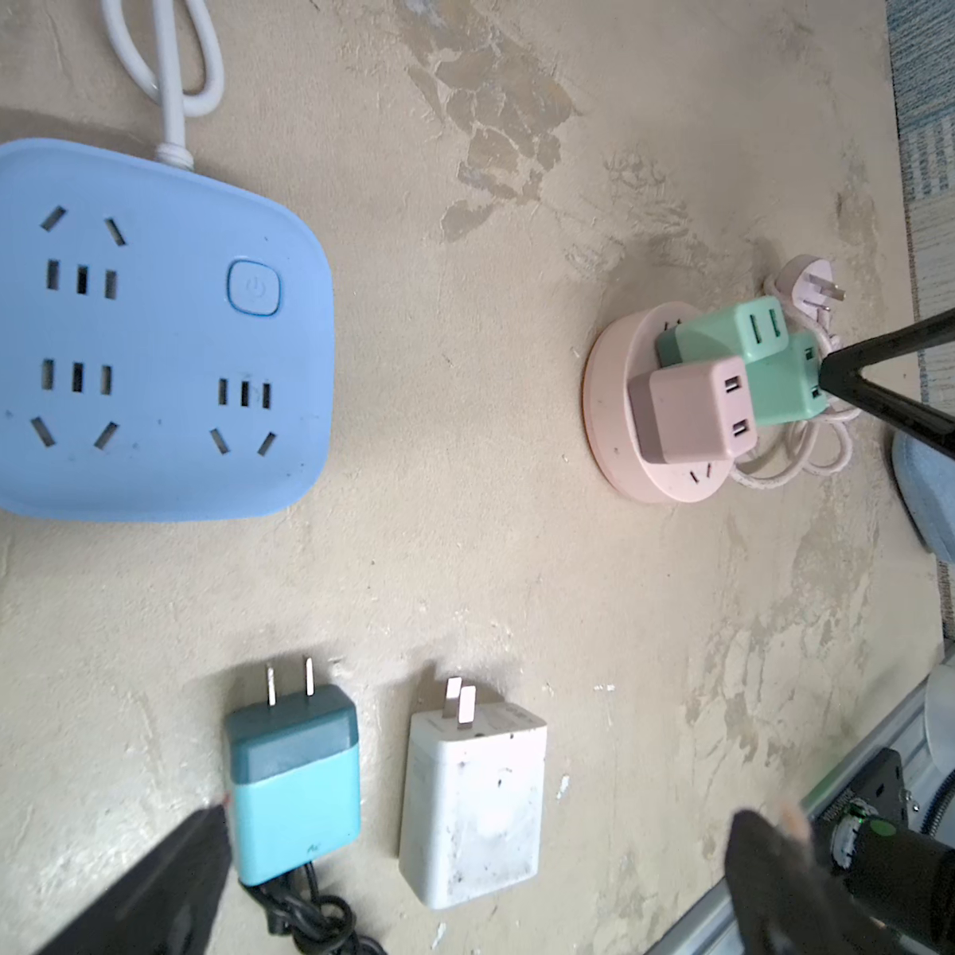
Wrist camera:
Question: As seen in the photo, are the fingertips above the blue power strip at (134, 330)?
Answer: no

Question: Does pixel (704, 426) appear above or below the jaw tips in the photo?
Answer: above

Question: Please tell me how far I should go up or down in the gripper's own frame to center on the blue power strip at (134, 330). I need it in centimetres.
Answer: up 5.4 cm

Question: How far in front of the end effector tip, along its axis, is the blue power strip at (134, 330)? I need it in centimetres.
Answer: 7.9 cm

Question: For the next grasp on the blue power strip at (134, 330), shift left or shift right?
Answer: left

